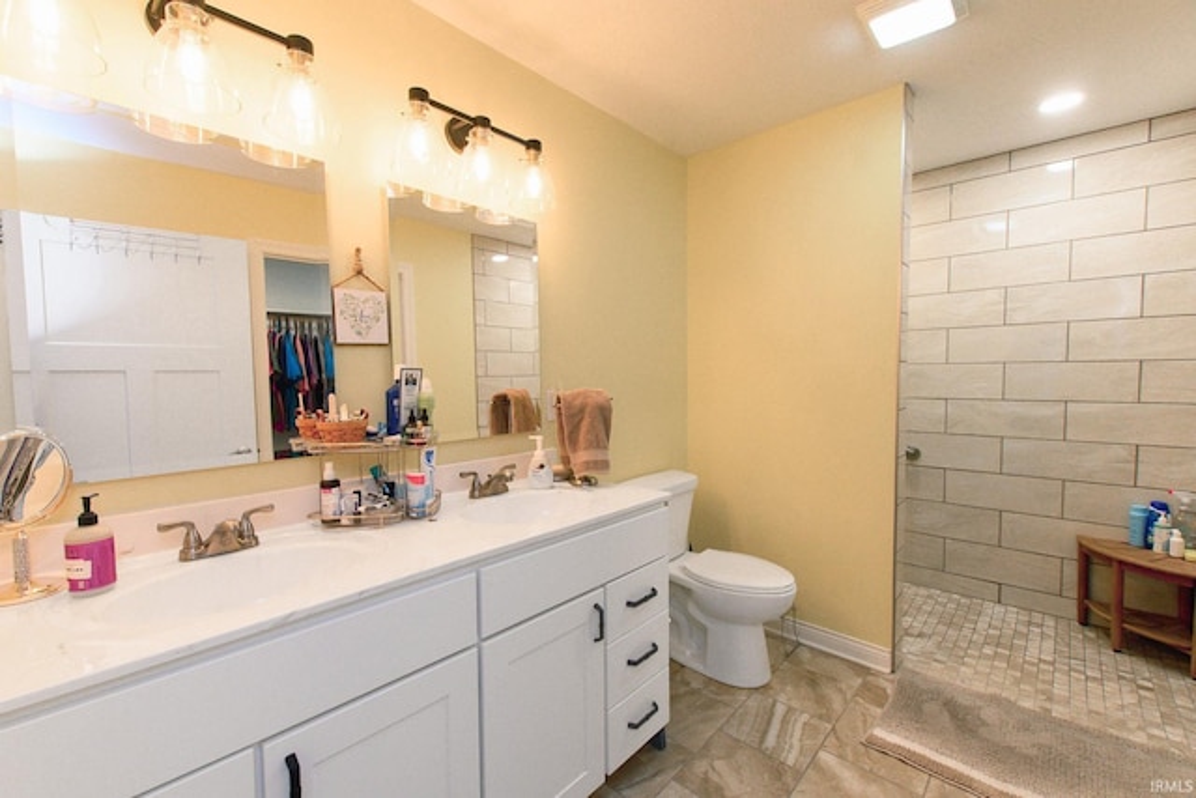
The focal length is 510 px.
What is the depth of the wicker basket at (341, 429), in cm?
135.5
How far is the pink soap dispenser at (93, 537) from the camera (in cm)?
96.5
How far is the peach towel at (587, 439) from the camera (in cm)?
191.7
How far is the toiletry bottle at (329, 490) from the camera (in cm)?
134.9
